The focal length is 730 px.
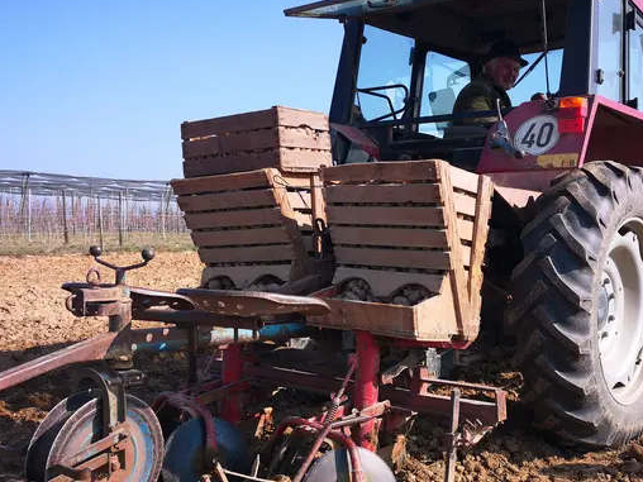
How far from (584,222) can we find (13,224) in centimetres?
3216

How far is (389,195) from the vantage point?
3.18 meters

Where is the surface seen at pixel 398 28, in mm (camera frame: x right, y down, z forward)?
(527, -1450, 5117)

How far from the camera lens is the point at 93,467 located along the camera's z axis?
8.57 ft

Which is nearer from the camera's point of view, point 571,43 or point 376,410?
point 376,410

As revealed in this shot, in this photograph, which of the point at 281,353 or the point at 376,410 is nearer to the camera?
the point at 376,410

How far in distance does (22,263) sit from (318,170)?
41.7 ft

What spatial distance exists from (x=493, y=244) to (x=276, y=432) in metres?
1.43

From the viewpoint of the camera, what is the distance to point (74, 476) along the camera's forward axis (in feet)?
8.33

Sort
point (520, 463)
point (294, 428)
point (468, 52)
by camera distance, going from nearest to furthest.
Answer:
point (294, 428)
point (520, 463)
point (468, 52)

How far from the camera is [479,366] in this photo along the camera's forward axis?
16.4 feet

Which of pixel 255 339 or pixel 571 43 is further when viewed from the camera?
pixel 571 43

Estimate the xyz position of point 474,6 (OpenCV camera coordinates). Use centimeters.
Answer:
(106, -162, 519)

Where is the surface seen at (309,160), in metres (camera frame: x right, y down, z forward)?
(-0.06, -0.43, 3.93)

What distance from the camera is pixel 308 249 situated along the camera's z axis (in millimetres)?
3837

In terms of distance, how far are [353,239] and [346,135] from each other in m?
1.55

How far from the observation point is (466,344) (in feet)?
10.9

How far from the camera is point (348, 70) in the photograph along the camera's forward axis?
5059 mm

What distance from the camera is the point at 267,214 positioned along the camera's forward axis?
12.3 ft

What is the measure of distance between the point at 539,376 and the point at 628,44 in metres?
2.54

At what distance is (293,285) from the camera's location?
359cm

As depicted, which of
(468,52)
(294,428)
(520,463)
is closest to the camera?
(294,428)

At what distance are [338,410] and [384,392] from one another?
0.51m
